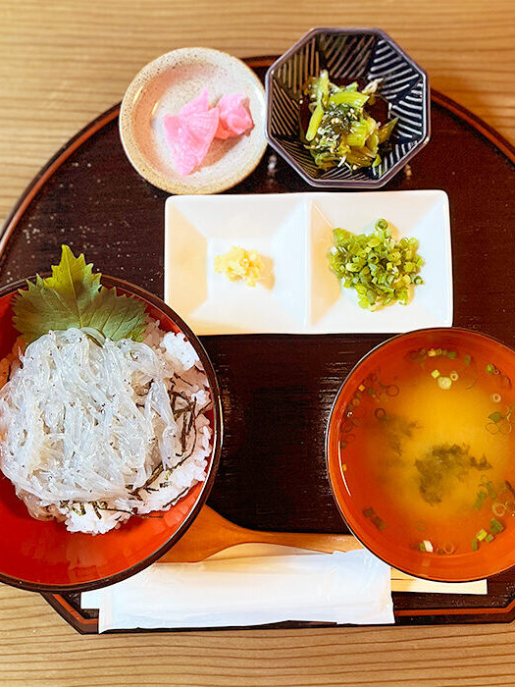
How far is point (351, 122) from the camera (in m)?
0.408
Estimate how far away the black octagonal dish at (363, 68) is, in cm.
40.8
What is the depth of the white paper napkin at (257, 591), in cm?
37.9
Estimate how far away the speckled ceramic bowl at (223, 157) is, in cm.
41.8
